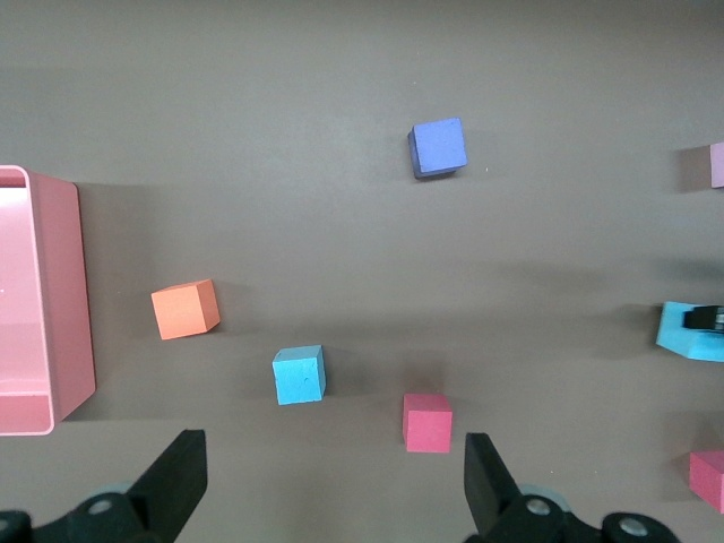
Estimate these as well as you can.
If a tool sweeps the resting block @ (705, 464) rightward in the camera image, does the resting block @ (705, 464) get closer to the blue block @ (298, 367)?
no
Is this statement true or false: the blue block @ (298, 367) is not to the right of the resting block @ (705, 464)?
true
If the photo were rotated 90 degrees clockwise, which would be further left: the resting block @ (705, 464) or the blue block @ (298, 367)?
the resting block
